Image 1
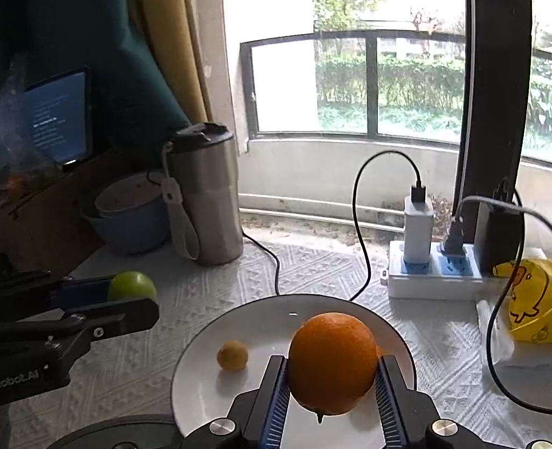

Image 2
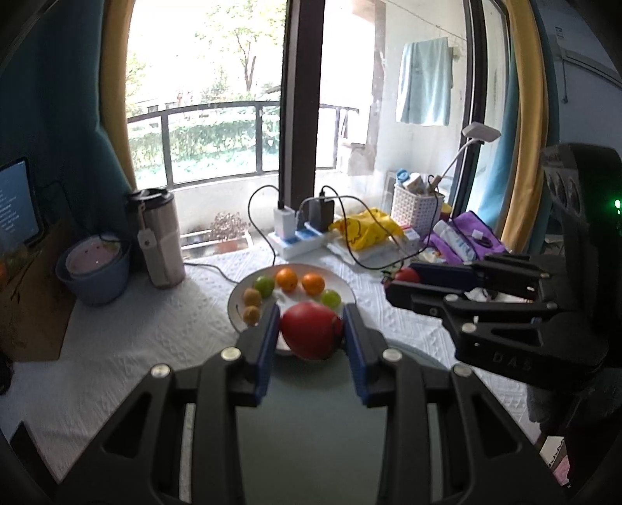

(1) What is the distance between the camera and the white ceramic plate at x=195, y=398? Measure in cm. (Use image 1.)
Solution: 22.1 centimeters
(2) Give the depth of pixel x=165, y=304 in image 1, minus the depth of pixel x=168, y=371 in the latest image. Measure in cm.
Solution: 29.1 centimeters
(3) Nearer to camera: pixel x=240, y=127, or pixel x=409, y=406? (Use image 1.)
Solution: Pixel x=409, y=406
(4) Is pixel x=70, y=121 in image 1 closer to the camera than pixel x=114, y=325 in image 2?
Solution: No
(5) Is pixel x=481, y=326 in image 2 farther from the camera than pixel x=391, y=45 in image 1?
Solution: No
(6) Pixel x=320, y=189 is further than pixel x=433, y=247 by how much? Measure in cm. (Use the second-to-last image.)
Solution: 163.2 centimeters
